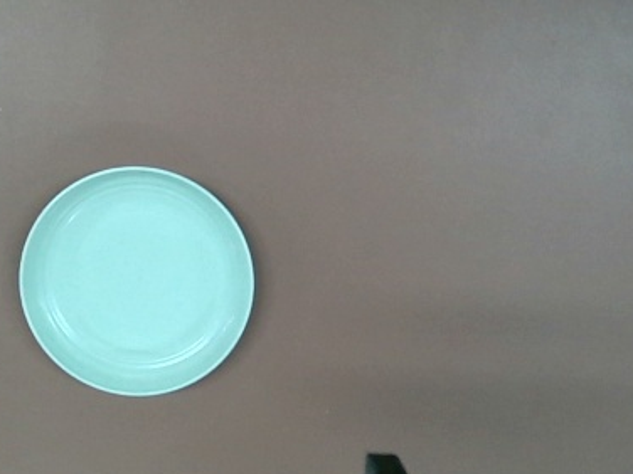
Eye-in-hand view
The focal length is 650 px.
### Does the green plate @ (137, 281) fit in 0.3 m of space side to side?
yes

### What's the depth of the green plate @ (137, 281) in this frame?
Roughly 572 mm.

